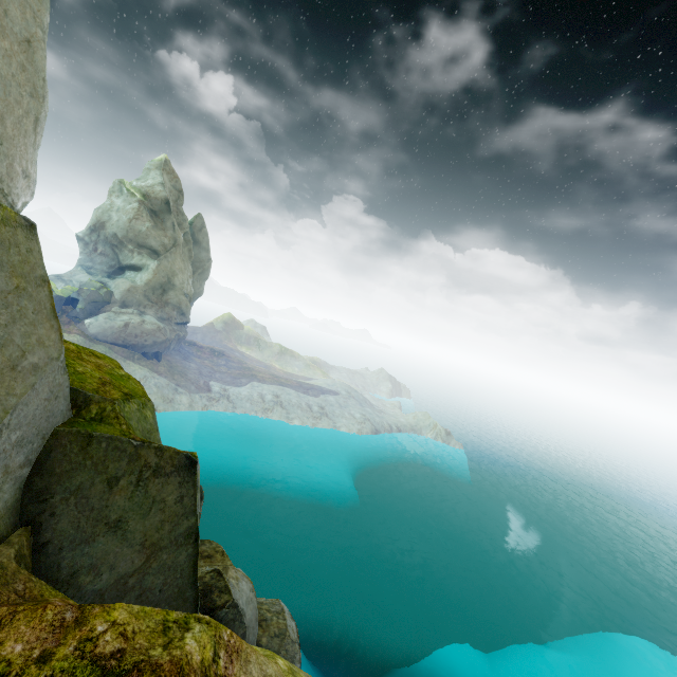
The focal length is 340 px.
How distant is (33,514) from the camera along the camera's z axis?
677cm

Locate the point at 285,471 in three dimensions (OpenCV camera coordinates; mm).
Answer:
(-6110, 15185, 38719)

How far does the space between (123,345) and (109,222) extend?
20.2m

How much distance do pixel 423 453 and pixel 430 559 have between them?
67.3 ft

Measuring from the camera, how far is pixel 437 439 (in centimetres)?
6188

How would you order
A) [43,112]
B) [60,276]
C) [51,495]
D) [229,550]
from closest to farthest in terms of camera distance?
[51,495] → [43,112] → [229,550] → [60,276]

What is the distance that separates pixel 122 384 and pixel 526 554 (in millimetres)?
57362

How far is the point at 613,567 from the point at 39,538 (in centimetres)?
7634

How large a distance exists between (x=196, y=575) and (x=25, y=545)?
156 inches

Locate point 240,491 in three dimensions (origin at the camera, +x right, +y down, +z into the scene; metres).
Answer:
(-10.49, 16.38, 36.28)

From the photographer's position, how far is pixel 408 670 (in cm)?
2012

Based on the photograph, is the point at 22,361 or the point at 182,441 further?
the point at 182,441

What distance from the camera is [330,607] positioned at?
1252 inches

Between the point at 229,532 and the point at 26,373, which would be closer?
the point at 26,373

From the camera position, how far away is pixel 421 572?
129 feet

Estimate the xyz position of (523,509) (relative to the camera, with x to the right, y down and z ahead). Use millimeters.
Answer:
(36877, 34129, 67625)

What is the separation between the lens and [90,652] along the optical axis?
489cm

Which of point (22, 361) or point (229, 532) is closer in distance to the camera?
point (22, 361)

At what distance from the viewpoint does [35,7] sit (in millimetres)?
10211

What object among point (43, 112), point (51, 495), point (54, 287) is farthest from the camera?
point (54, 287)

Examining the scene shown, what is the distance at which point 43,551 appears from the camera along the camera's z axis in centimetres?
674

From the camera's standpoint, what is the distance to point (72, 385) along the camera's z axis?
28.1 ft

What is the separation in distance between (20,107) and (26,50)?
5.49 feet
